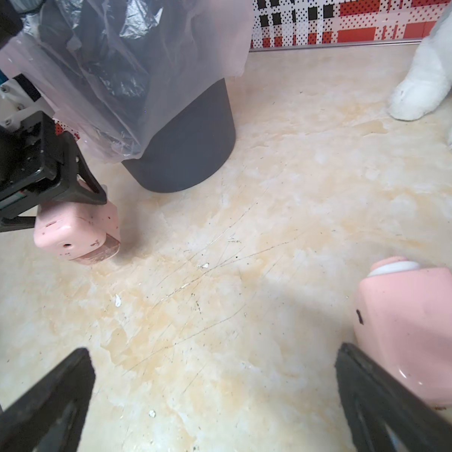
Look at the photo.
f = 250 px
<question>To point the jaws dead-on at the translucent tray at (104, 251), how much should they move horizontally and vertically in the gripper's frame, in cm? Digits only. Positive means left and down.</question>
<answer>+12.7, +7.1</answer>
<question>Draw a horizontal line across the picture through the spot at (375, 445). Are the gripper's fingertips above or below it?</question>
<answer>above</answer>
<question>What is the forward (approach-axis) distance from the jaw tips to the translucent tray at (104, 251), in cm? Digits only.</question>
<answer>18.5</answer>
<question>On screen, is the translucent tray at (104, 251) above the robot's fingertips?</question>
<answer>yes</answer>
